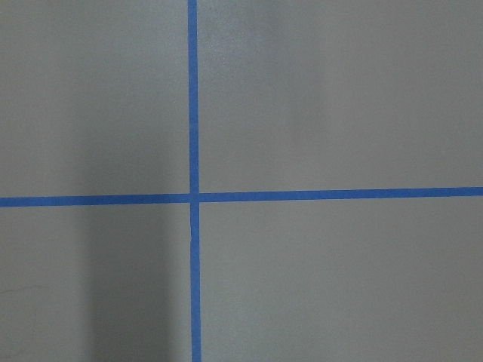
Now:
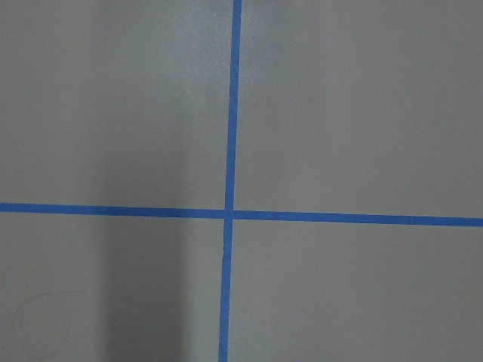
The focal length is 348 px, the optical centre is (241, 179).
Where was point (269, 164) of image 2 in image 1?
[235, 143]
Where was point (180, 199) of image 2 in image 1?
[142, 184]
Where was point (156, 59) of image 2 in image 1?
[108, 36]
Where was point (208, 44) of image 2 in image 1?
[163, 18]
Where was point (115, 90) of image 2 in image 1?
[67, 73]
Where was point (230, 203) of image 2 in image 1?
[195, 185]
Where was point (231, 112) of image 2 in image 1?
[191, 90]
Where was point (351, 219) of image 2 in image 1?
[323, 195]
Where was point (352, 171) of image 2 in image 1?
[322, 146]
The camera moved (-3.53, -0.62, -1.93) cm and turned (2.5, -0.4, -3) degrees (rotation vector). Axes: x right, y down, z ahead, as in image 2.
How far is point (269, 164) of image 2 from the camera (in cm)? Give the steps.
Match in image 1: (235, 143)
Lens distortion: small
Without the rotation = (235, 143) rotated by (-2.5, 0.4, 3) degrees = (239, 158)
Parallax in x = 239 − 269 = -30 px
Pixels from centre = 239 − 241 = -2 px
Depth = (focal length × move right − pixels from centre × move ahead) ÷ parallax = (348 × (-3.53) − (-2) × (-1.93)) ÷ (-30) = (-1228.44 − 3.86) ÷ (-30) = -1232.3 ÷ (-30) = 41.1 cm
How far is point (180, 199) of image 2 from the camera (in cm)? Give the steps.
Match in image 1: (142, 184)
Lens distortion: small
Without the rotation = (142, 184) rotated by (-2.5, 0.4, 3) degrees = (144, 194)
Parallax in x = 144 − 180 = -36 px
Pixels from centre = 144 − 241 = -97 px
Depth = (focal length × move right − pixels from centre × move ahead) ÷ parallax = (348 × (-3.53) − (-97) × (-1.93)) ÷ (-36) = (-1228.44 − 187.21) ÷ (-36) = -1415.65 ÷ (-36) = 39.3 cm
